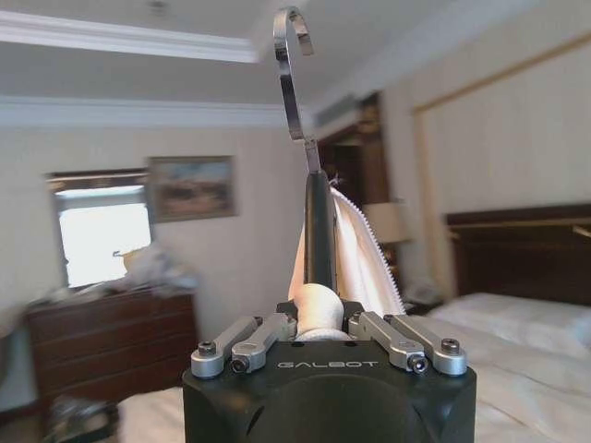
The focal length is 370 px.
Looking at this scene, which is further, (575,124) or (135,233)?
(135,233)

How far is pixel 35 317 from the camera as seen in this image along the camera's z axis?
97.36 inches

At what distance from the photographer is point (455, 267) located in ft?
8.06

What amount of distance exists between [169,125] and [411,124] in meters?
2.16

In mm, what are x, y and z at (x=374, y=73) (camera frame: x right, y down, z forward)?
(648, -1290, 3052)

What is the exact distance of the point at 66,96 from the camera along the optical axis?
2.94 m

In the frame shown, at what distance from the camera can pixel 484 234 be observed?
2.27 meters

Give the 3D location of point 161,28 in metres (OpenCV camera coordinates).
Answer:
(-0.886, -1.291, 2.347)

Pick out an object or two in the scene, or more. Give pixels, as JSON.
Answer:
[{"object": "hook", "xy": [289, 75]}, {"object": "black hanger", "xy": [319, 232]}]

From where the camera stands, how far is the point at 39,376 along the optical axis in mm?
2483

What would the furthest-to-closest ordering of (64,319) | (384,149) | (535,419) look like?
(384,149), (64,319), (535,419)

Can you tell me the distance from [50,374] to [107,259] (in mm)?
957

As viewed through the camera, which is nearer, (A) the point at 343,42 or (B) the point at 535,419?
(B) the point at 535,419

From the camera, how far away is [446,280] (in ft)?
8.62

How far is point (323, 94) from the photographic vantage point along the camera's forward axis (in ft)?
12.15

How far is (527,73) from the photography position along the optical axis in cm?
198.0

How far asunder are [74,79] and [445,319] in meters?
3.02

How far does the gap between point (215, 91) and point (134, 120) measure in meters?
0.78
